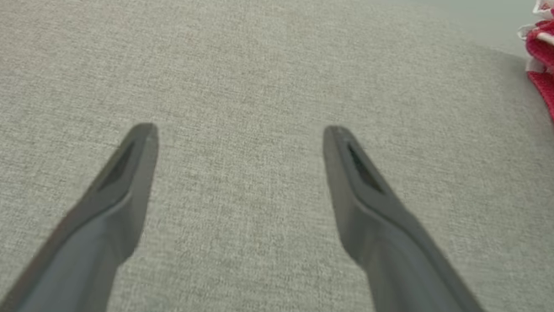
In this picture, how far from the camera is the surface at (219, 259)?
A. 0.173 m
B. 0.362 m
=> A
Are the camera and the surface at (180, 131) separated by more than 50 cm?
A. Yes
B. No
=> B
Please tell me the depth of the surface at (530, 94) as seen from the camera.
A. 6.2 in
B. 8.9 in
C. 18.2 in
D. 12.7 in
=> D
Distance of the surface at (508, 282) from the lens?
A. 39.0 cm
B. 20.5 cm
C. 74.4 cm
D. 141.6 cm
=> B
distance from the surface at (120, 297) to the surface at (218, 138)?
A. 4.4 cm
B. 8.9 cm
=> B
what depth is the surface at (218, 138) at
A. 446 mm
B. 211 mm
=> B
